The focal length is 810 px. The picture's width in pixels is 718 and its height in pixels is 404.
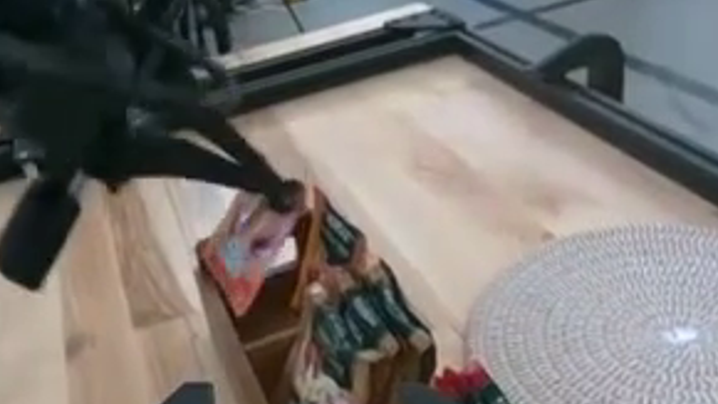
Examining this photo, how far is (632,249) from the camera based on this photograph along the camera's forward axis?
478 mm

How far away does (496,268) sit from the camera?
0.49 metres

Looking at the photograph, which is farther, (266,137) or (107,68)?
(266,137)

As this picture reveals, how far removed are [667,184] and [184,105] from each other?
0.34 m

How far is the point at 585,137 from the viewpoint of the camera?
24.35 inches

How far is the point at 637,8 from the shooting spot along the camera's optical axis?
3.44m

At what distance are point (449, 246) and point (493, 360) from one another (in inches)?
4.67

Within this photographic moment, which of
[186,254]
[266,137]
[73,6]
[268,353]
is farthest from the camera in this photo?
[266,137]

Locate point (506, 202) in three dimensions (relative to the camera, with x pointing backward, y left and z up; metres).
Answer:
(-0.556, -0.094, -0.001)

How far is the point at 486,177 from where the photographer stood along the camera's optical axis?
0.59 m

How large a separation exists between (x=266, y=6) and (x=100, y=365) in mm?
3446

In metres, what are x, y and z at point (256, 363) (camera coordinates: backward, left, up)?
(-0.375, 0.049, -0.077)

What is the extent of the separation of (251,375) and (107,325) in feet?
0.54

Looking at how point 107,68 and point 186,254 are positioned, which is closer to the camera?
point 107,68

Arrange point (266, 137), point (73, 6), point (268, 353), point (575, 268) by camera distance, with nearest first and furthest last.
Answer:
point (73, 6)
point (268, 353)
point (575, 268)
point (266, 137)

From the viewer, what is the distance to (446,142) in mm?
641

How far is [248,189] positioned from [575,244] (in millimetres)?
212

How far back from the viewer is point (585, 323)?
427 mm

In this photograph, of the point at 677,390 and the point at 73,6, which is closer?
the point at 73,6

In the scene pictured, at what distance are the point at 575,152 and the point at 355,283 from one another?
0.29 meters

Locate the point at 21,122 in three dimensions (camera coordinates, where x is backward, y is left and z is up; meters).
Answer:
(-0.298, 0.131, 0.031)

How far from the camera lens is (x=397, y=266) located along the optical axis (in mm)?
503

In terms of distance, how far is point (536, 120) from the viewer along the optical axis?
0.65 meters
